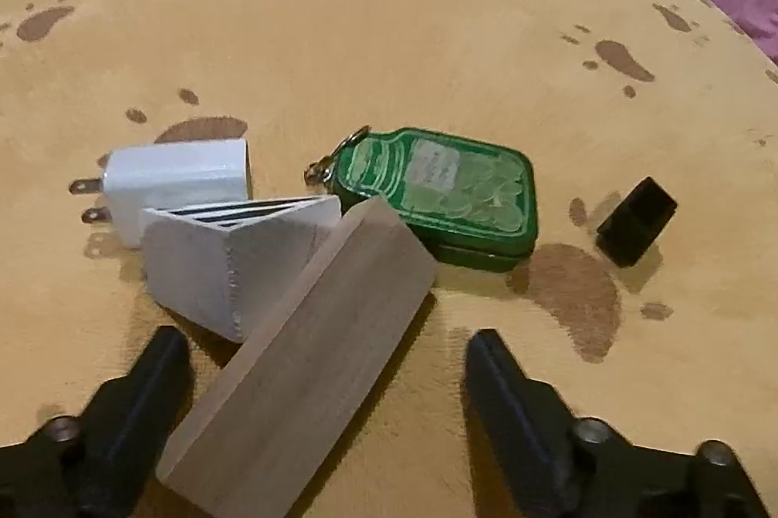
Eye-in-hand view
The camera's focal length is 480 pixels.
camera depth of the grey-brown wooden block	102 mm.
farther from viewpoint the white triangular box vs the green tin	The green tin.
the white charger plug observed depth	128 mm.
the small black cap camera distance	136 mm.
